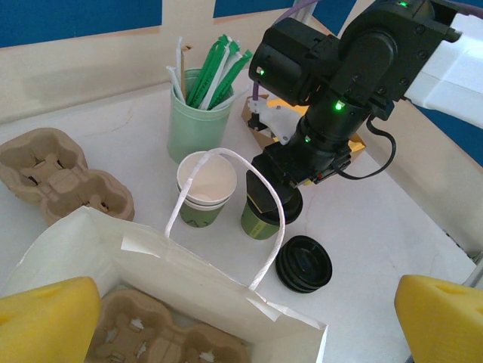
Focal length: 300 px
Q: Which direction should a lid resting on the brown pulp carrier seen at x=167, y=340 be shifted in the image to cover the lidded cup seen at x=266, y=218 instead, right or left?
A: Right
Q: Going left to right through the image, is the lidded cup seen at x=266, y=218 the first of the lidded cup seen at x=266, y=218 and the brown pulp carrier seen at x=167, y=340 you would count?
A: No
